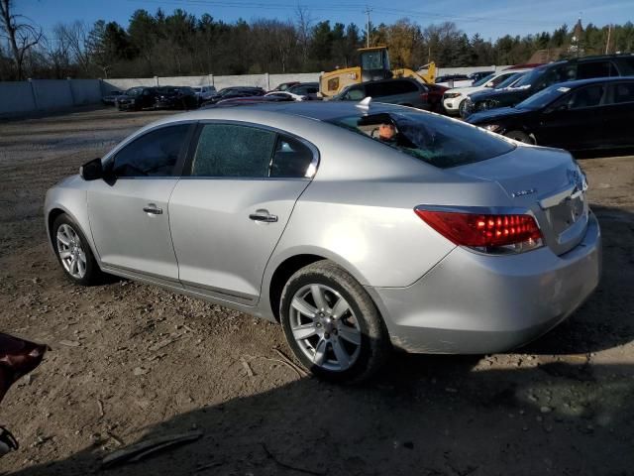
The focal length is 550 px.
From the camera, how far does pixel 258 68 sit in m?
75.8

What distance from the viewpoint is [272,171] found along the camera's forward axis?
3287 mm

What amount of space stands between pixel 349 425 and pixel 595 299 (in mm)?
2219

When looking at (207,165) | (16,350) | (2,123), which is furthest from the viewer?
(2,123)

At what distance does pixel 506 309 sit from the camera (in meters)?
2.56

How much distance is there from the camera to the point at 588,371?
307cm

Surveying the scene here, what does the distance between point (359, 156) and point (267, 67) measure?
80758 millimetres

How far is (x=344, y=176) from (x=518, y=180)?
89 cm

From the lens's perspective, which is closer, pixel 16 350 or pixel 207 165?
pixel 16 350

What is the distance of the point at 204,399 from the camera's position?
10.2 feet

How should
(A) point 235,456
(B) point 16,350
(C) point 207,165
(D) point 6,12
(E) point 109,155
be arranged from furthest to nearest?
1. (D) point 6,12
2. (E) point 109,155
3. (C) point 207,165
4. (A) point 235,456
5. (B) point 16,350

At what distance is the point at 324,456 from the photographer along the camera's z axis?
255 centimetres

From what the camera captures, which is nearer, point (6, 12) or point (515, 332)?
point (515, 332)

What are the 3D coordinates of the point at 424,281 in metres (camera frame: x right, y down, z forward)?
(0.52, 0.21, 2.63)

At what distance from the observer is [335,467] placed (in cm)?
247

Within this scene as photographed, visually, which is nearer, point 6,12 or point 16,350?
point 16,350

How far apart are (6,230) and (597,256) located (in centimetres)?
681

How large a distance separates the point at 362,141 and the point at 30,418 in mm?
2380

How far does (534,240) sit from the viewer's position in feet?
8.55

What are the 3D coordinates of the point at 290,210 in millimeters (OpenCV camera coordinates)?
(-146, -151, 3047)

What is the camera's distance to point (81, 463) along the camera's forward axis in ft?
8.61

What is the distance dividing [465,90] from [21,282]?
1909 centimetres

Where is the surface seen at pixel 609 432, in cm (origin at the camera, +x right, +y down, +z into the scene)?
(136, 90, 255)
